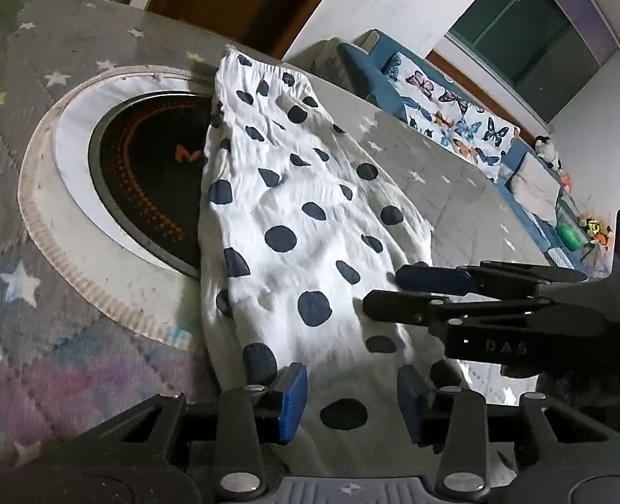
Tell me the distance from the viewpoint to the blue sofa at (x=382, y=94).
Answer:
145.2 cm.
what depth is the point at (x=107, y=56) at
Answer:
30.0 cm.
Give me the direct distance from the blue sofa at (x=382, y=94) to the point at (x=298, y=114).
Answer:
121.1 cm.
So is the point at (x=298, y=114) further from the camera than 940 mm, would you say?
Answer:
No.
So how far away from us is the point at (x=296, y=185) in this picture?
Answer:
28.5 cm.
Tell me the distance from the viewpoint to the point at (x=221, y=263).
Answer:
19.5 cm.
